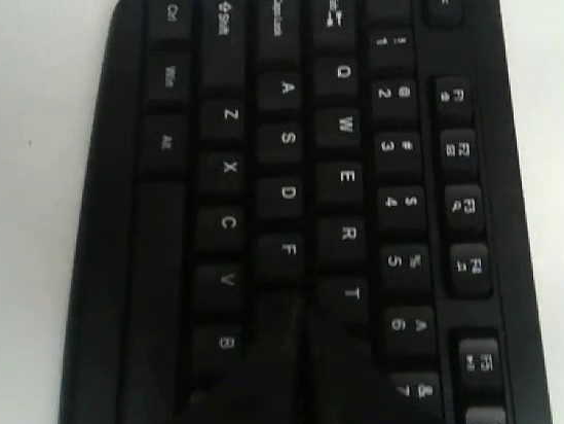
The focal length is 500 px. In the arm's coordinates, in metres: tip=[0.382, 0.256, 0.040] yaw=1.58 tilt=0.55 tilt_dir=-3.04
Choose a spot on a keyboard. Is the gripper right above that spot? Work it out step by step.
Keyboard: pixel (315, 149)
Spot straight below the gripper: (304, 360)
Error right in the picture ≈ 0.003 m
Error up in the picture ≈ 0.065 m
Picture right, in the arm's axes = (cos(yaw), sin(yaw)) = (cos(1.58), sin(1.58)) = (-0.009, 1.000)
Picture up, in the arm's axes = (-sin(yaw), cos(yaw)) = (-1.000, -0.009)
Move = error right × picture right + error up × picture up = 0.003 × (-0.009, 1.000) + 0.065 × (-1.000, -0.009) = (-0.065, 0.002) m
Goal = tip + move = (0.382, 0.256) + (-0.065, 0.002) = (0.317, 0.258) m
Length of the move = √((-0.065)² + 0.002²) = 0.065 m
Lined up (within 0.02 m)? 0.065 ≥ 0.02, so no
